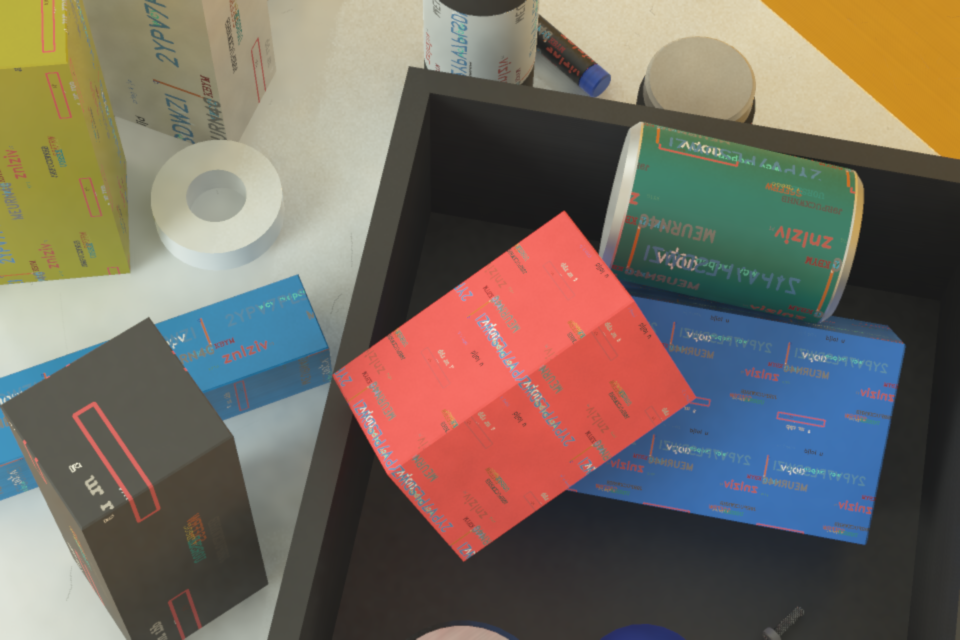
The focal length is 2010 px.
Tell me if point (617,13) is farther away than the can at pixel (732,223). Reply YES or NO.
YES
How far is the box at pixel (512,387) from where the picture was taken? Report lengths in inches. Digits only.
32.9
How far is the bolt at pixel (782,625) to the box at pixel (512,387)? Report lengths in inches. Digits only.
8.9
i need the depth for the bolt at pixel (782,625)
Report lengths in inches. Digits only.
38.3
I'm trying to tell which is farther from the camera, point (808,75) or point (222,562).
point (808,75)
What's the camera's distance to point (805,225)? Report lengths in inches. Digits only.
35.7
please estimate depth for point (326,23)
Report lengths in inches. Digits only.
44.7
